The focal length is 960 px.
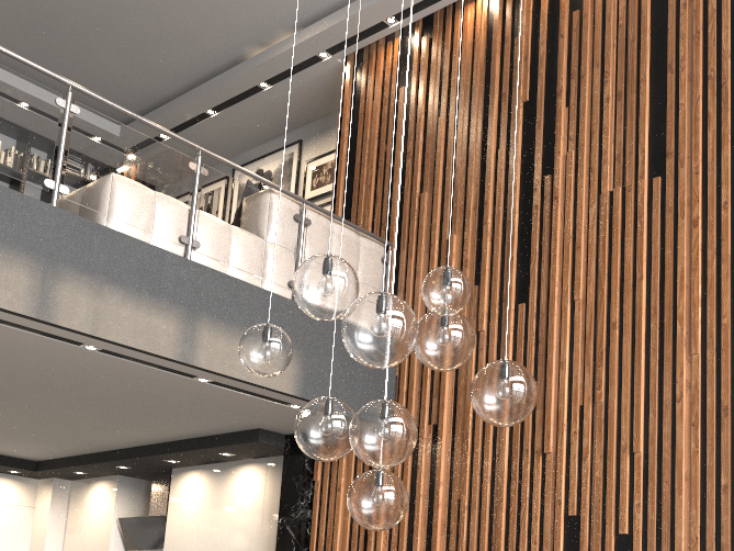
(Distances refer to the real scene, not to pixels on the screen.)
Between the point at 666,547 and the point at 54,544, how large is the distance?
6.51m

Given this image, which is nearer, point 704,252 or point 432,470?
point 704,252

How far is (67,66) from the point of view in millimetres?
9098

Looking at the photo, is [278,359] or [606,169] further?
[606,169]

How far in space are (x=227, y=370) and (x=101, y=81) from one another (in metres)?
4.54

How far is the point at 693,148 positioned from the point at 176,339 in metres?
3.12

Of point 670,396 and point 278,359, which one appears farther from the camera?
point 670,396

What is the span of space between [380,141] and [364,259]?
3.97 feet

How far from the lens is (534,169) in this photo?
6416 mm

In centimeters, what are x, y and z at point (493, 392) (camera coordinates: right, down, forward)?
(43, 40, 326)

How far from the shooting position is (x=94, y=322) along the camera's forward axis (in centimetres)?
511

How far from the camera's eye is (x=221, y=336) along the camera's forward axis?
5.68 m

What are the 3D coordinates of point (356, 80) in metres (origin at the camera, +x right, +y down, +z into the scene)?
(-0.08, -1.51, 8.09)

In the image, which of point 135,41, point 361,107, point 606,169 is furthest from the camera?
point 135,41

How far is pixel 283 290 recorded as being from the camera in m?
6.27

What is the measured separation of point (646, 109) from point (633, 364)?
157 cm

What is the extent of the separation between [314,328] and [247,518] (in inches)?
83.0

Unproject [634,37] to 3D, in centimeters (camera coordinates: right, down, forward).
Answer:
(165, -143, 618)

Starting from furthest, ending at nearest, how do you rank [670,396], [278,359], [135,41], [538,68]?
[135,41] → [538,68] → [670,396] → [278,359]

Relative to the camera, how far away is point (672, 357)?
5275 millimetres

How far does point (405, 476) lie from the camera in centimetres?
634

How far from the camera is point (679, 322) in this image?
208 inches

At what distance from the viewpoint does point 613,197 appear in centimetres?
589
